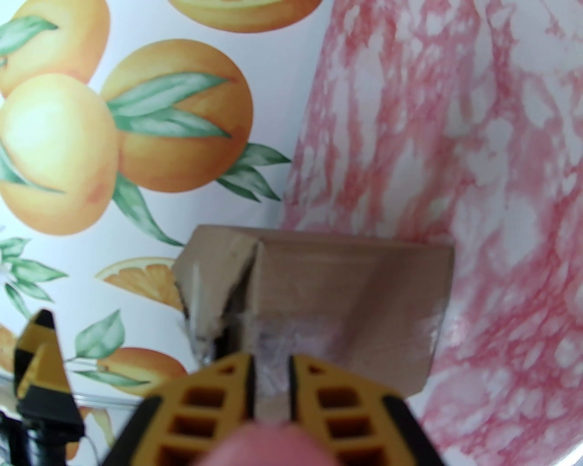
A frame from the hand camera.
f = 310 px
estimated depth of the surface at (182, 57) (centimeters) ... 41.9
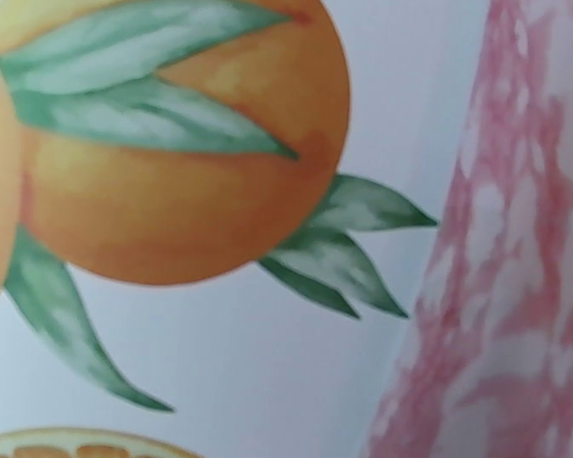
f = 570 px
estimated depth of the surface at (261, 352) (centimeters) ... 44.4
